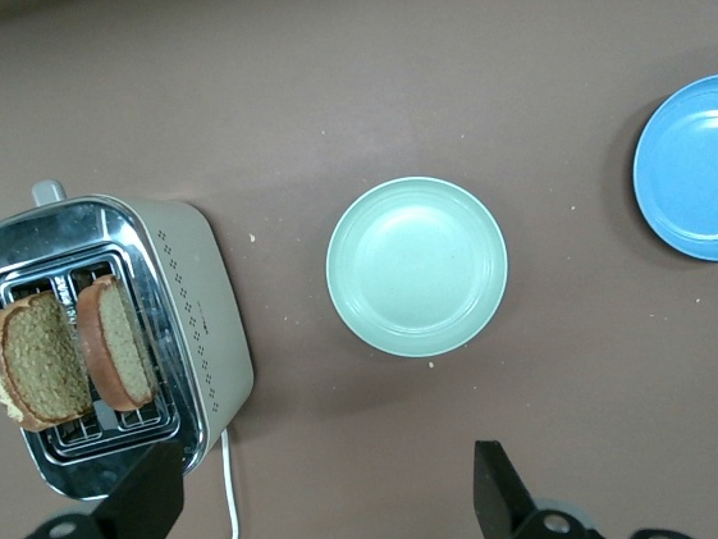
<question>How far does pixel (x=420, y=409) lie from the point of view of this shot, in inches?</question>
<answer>About 23.2 inches.</answer>
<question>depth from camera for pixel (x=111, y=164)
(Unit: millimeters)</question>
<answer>About 573 millimeters.</answer>
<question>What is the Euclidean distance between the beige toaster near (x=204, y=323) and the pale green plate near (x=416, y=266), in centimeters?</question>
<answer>About 23.9 centimeters.</answer>
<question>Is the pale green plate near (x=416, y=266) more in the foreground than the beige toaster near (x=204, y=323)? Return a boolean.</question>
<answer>False</answer>
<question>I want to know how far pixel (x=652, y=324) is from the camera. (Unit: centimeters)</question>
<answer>About 56.7 centimeters.</answer>
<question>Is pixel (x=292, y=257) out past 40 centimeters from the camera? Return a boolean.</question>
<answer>True</answer>
